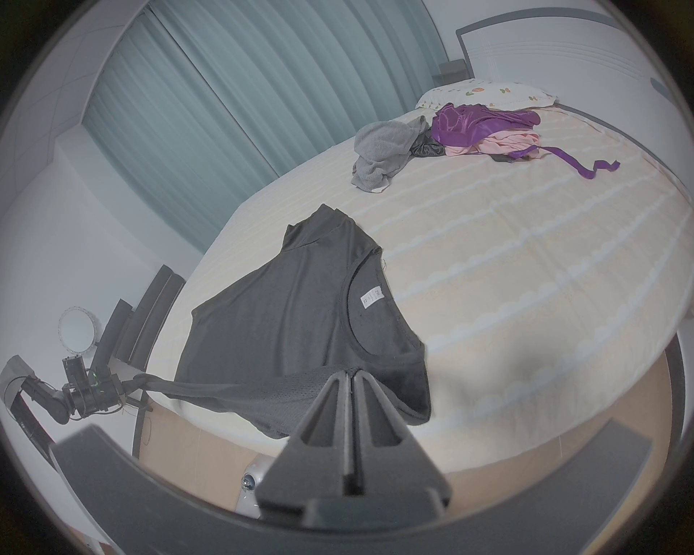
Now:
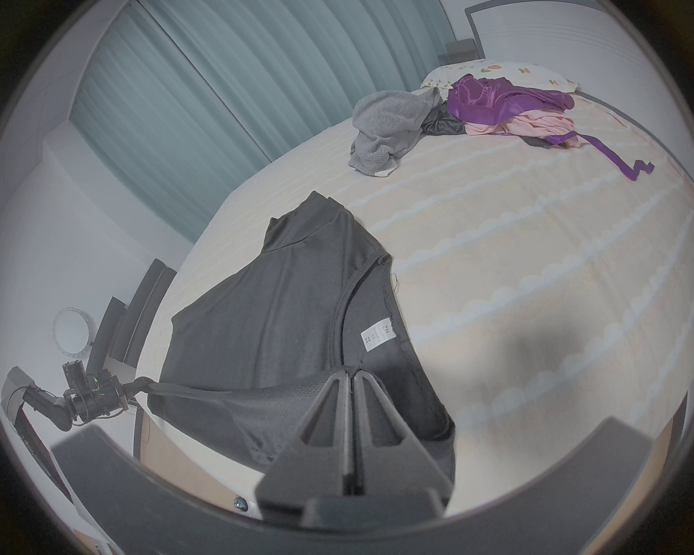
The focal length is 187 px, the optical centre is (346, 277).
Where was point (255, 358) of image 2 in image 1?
[279, 326]
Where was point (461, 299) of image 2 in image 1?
[427, 272]
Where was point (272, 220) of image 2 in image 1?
[289, 227]
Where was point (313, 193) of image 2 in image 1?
[323, 205]
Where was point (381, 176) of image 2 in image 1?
[376, 192]
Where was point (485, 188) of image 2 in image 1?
[452, 199]
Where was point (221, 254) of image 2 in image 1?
[239, 256]
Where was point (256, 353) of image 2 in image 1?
[281, 322]
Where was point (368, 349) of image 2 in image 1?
[365, 306]
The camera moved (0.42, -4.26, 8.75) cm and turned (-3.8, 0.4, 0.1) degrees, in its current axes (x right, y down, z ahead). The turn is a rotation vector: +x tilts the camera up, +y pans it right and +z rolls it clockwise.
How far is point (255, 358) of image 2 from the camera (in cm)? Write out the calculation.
Same point in image 1: (279, 326)
Lens distortion: too large to triangulate
Estimated depth ≈ 21.7 cm
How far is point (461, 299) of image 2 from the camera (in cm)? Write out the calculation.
Same point in image 1: (427, 272)
Lens distortion: too large to triangulate
Estimated depth ≈ 15.1 cm
